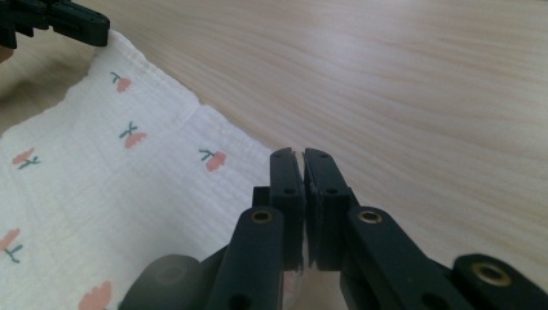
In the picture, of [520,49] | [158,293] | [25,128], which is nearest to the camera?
[158,293]

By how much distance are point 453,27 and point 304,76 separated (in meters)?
0.112

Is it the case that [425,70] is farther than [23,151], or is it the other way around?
[23,151]

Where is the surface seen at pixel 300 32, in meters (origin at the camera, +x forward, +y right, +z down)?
(0.240, 0.023, -0.105)

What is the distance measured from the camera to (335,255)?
0.253ft

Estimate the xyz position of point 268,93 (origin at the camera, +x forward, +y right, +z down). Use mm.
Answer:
(204, -4, -44)

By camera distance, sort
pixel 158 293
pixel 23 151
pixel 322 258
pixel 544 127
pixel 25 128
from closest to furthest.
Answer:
pixel 158 293
pixel 322 258
pixel 544 127
pixel 23 151
pixel 25 128

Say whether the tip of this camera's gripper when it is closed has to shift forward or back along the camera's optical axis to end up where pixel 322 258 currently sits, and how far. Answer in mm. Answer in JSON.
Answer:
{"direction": "back", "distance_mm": 35}

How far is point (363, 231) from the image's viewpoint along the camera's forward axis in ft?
0.210

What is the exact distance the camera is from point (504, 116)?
5.90 inches

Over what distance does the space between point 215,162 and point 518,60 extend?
196mm

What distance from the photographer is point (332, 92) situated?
0.190 m

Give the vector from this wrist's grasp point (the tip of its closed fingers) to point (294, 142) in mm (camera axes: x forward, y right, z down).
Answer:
(60, 4, -14)

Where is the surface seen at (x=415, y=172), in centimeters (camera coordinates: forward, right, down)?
(14.3, 7.2, 0.9)

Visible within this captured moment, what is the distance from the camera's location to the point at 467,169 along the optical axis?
0.137 meters

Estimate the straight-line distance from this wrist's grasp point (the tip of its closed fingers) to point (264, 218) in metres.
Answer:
0.043

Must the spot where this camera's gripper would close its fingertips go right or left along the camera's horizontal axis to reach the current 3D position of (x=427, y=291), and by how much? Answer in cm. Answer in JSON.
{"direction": "right", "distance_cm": 1.7}

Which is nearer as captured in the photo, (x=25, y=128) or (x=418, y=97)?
(x=418, y=97)

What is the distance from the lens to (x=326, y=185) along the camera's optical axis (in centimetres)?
8.0

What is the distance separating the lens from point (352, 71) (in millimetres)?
197

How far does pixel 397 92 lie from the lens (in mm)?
177

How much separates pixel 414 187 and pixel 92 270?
0.565 feet

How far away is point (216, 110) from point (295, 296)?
135 mm

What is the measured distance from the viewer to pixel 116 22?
1.127 feet

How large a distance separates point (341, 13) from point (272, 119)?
0.427 ft

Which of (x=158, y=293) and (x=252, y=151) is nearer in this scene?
(x=158, y=293)

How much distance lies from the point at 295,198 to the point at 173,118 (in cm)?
16.1
